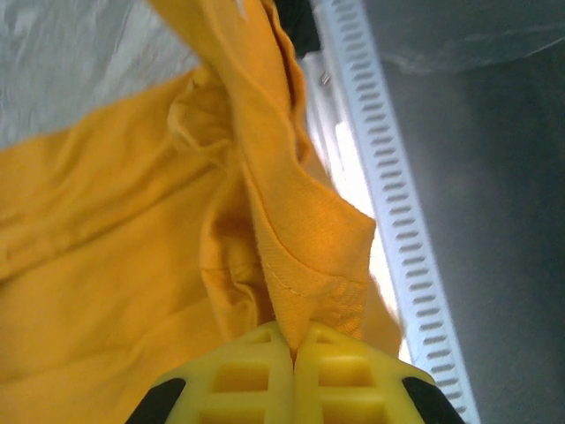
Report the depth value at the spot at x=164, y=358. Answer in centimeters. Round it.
27 cm
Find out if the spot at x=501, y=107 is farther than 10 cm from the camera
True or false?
true
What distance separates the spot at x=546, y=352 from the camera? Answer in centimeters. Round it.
28 cm
